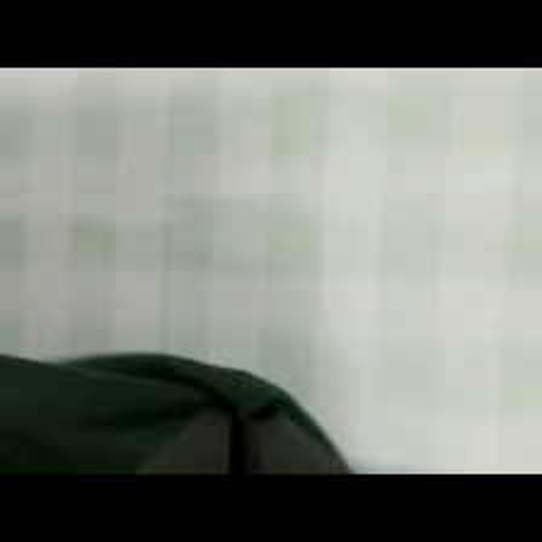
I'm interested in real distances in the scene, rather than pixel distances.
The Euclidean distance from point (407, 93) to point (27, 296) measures 323 mm.
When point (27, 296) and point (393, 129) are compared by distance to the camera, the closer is point (393, 129).
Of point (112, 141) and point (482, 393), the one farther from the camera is point (112, 141).
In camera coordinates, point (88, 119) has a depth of 430 mm.
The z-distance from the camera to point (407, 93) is 369 mm.
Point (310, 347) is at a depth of 384 mm.
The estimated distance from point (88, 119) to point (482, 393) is 345 mm.
